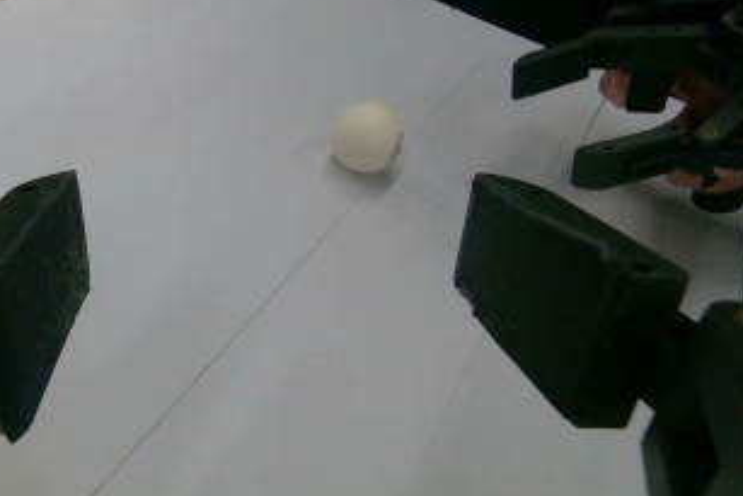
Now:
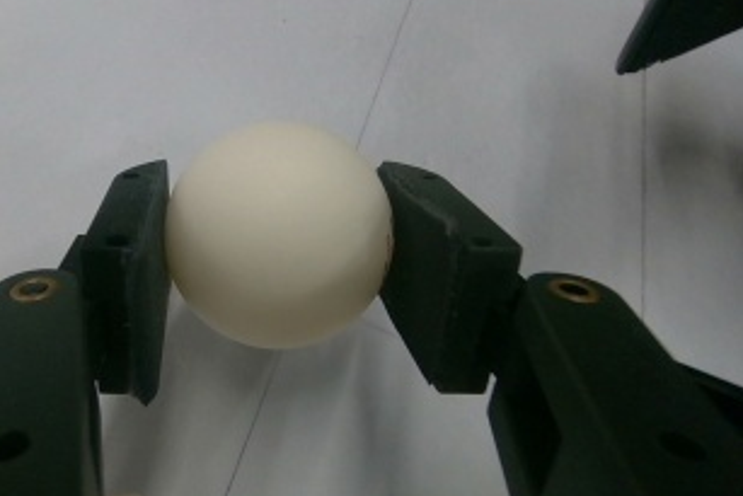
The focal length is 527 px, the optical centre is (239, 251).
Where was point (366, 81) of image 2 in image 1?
[426, 114]
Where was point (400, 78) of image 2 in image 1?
[443, 116]
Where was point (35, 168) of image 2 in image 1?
[283, 121]
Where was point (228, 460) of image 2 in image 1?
[345, 211]
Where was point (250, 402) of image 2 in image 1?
[355, 199]
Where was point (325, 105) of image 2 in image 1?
[404, 120]
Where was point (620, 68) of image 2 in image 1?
[516, 98]
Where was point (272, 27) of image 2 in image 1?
[384, 90]
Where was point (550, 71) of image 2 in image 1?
[530, 124]
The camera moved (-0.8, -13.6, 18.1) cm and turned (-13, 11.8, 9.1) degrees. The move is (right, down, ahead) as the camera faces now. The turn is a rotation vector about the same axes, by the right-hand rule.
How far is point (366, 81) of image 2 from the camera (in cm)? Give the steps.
Match in image 1: (426, 114)
Lens distortion: small
Without the rotation = (426, 114) rotated by (13, -11.8, -9.1) degrees = (288, -35)
Disparity in y = -35 - 81 = -116 px
Pixels from centre = -35 - 251 = -286 px
Depth = (focal length * move down - pixels from centre * move ahead) / disparity = (527 * (-13.6) - (-286) * 18.1) / (-116) = (-7167.2 - (-5176.6)) / (-116) = -1990.6 / (-116) = 17.2 cm
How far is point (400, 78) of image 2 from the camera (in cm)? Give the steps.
Match in image 1: (443, 116)
Lens distortion: small
Without the rotation = (443, 116) rotated by (13, -11.8, -9.1) degrees = (305, -34)
Disparity in y = -34 - 78 = -112 px
Pixels from centre = -34 - 251 = -285 px
Depth = (focal length * move down - pixels from centre * move ahead) / disparity = (527 * (-13.6) - (-285) * 18.1) / (-112) = (-7167.2 - (-5158.5)) / (-112) = -2008.7 / (-112) = 17.9 cm
